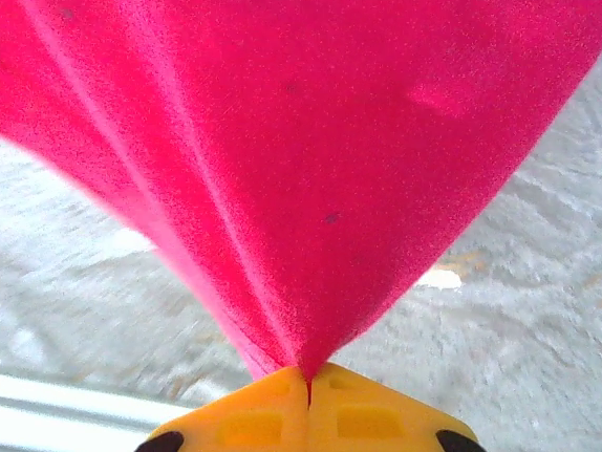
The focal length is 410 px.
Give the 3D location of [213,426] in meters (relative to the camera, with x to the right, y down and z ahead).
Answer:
(-0.014, 0.033, 0.066)

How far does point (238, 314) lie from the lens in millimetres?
139

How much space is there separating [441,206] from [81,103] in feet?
0.396

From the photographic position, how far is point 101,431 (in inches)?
7.14

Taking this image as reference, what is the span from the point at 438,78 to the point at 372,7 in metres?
0.027

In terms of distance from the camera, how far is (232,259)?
13.7 centimetres

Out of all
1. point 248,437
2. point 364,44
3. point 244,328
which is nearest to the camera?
point 248,437

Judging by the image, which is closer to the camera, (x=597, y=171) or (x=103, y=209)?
(x=597, y=171)

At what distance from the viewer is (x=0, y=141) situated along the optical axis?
153 mm

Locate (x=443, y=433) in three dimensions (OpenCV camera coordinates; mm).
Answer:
(22, 32, 62)

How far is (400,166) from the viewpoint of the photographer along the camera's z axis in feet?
0.410

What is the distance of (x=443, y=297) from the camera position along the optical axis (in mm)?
145

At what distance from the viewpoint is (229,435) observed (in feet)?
0.230

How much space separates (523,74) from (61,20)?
139mm

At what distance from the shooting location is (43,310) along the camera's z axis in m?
0.172

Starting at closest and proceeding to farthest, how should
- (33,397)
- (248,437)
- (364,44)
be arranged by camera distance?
1. (248,437)
2. (364,44)
3. (33,397)

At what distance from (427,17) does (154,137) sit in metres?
0.089

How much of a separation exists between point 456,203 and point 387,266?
30 millimetres

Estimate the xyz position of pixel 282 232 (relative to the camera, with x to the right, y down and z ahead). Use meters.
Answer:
(-0.006, 0.002, 0.130)

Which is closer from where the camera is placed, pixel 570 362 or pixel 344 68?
pixel 344 68

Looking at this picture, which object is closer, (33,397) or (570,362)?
(570,362)

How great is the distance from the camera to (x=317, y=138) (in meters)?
0.125

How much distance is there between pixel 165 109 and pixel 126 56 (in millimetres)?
19
